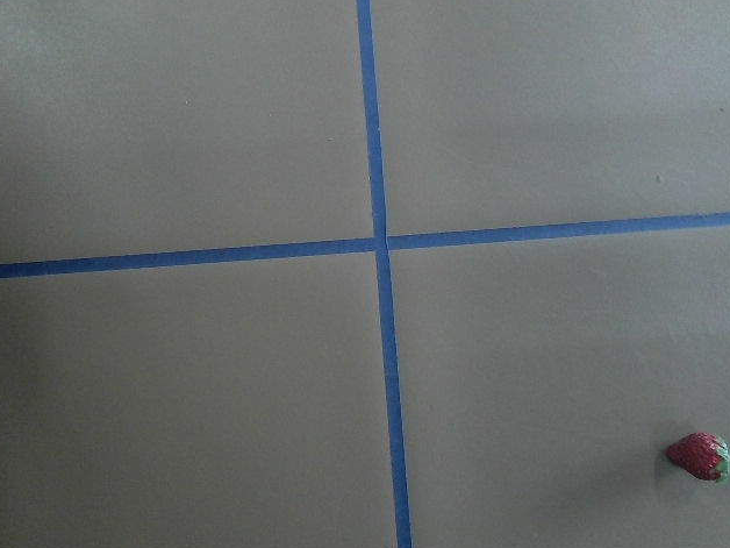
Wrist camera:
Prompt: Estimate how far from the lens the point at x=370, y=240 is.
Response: about 0.389 metres

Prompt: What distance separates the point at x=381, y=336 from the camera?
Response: about 0.385 metres

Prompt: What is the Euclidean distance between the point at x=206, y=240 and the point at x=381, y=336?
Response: about 0.143 metres

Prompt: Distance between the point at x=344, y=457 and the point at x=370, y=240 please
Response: about 0.155 metres

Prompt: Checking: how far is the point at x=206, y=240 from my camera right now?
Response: about 0.386 metres

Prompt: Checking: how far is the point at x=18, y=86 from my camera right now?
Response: about 0.390 metres

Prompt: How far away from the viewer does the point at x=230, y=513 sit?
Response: about 0.375 metres

